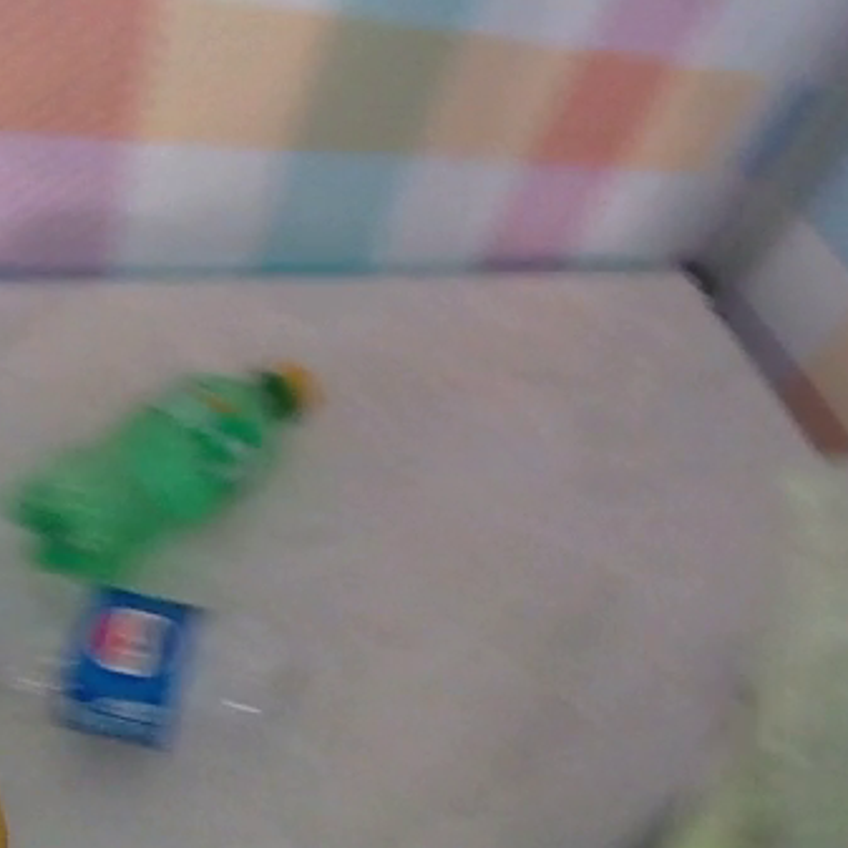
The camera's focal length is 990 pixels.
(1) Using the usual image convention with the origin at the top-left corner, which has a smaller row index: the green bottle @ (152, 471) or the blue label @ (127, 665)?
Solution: the green bottle
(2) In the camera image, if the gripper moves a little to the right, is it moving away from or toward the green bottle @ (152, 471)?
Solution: away from
